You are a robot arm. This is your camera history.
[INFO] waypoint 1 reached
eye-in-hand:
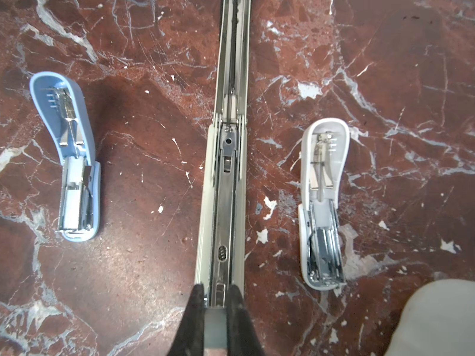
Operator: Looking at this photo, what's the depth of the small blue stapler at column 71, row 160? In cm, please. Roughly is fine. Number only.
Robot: 14
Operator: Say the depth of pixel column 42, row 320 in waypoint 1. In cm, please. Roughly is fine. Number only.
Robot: 13
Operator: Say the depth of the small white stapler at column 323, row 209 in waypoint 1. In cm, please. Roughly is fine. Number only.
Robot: 15
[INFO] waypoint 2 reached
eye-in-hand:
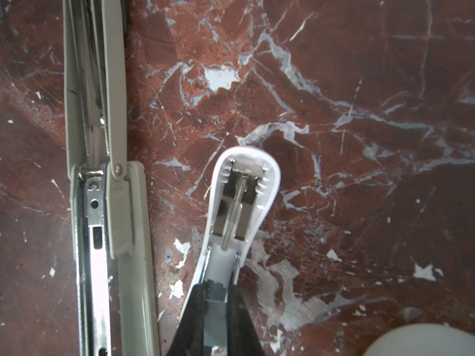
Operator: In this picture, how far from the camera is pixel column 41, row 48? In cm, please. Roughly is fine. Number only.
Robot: 12
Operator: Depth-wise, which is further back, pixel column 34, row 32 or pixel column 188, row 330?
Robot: pixel column 34, row 32
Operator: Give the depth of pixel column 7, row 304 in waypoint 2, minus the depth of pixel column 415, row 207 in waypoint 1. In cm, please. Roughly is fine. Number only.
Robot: -6
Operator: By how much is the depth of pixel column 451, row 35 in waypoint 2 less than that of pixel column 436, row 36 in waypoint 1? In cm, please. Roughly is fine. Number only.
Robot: 8
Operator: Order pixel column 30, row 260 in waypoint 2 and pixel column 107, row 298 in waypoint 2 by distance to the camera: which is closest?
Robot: pixel column 107, row 298 in waypoint 2
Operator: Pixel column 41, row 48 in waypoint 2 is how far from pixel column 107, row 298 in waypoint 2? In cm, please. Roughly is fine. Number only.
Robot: 15
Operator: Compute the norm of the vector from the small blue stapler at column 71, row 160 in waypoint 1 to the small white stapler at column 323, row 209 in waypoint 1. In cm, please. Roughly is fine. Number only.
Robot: 19
